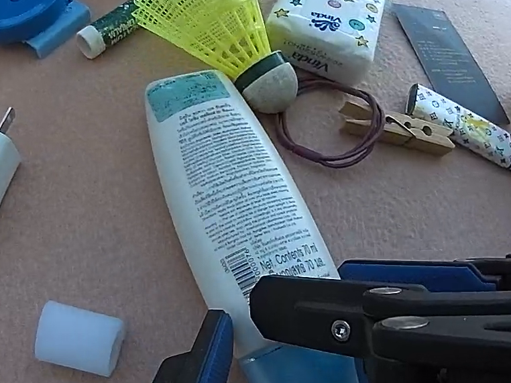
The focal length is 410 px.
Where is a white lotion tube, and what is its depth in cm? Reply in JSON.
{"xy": [235, 187], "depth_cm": 13.7}
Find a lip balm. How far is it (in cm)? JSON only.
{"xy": [114, 26], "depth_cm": 16.7}
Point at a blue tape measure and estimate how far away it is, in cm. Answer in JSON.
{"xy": [23, 9], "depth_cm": 15.1}
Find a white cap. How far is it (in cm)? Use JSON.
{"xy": [80, 338], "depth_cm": 12.0}
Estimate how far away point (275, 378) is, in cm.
12.3
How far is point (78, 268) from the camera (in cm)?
13.8
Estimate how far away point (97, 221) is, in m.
0.147
